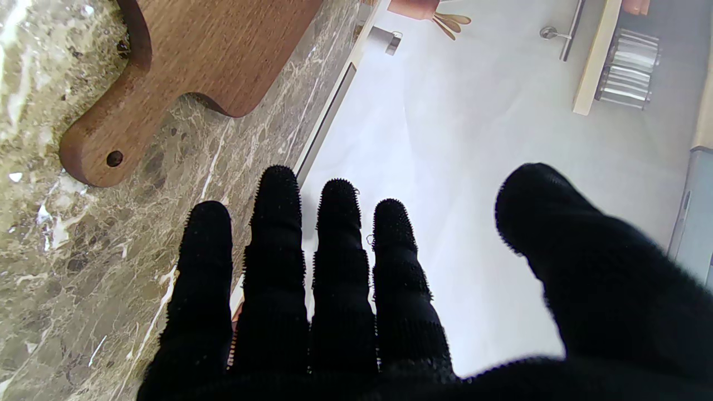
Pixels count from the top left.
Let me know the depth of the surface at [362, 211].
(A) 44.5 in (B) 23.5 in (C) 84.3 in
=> (B)
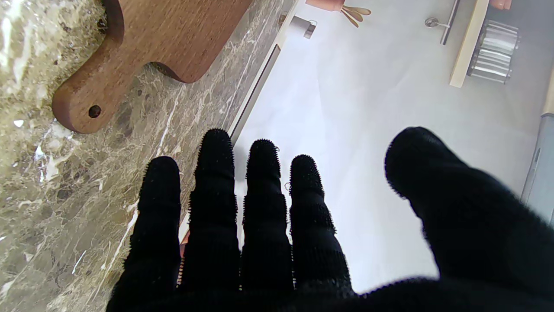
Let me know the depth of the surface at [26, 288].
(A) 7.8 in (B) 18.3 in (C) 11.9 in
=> (A)
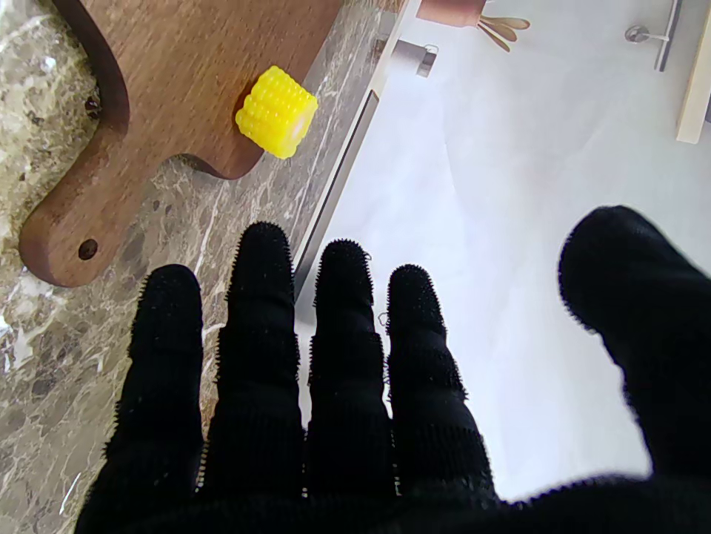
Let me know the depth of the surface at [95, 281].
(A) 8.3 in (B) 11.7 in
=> (A)
